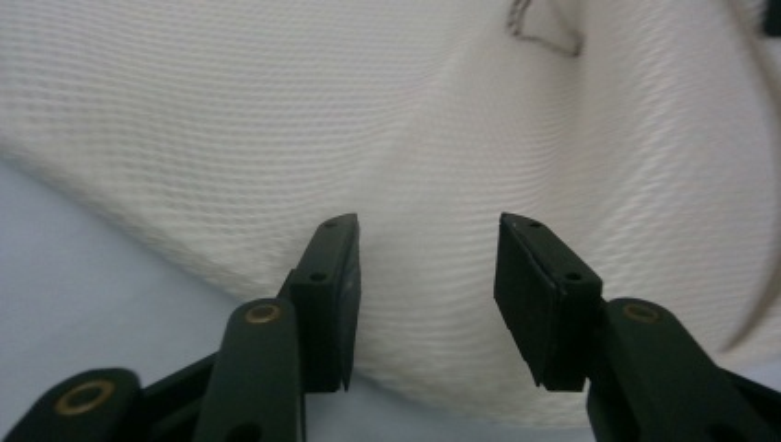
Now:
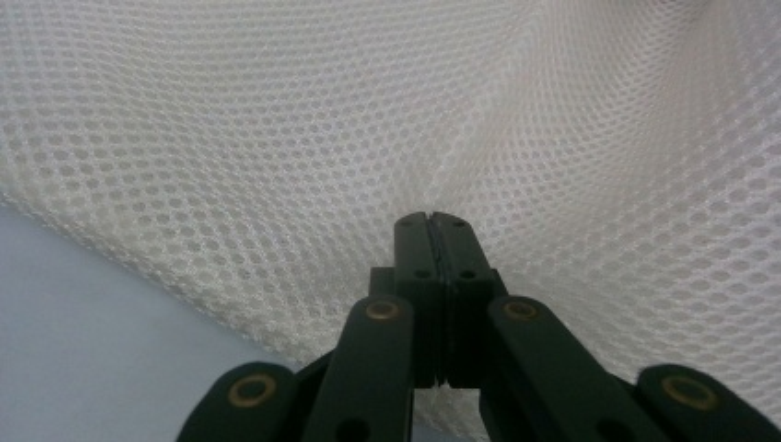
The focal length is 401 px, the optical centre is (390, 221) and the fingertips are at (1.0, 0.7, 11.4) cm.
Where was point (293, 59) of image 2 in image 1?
[265, 87]
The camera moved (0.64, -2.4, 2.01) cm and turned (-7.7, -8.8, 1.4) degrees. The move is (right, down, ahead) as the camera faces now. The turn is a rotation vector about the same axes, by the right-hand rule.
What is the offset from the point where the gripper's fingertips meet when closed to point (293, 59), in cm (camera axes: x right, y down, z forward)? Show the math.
Match in image 1: (265, 87)
Lens distortion: small
Without the rotation = (265, 87) rotated by (7.7, 8.8, -1.4) degrees = (321, 33)
Disparity in x = 321 − 293 = 28 px
Pixels from centre = 321 − 390 = -69 px
Depth = (focal length × move right − pixels from centre × move ahead) / disparity = (401 × 0.64 − (-69) × 2.01) / 28 = (256.64 − (-138.69)) / 28 = 395.33 / 28 = 14.1 cm
Right of the camera = (x − centre x) × depth / focal length = (293 − 390) × 14.1 / 401 = -3.4 cm
Down from the camera = (y − centre y) × depth / focal length = (59 − 221) × 14.1 / 401 = -5.7 cm
From the fingertips = (right, down, depth) − fingertips = (-3.4, -5.7, 14.1) − (1.0, 0.7, 11.4) = (-4.4, -6.4, 2.7) cm
Between the fingers? no
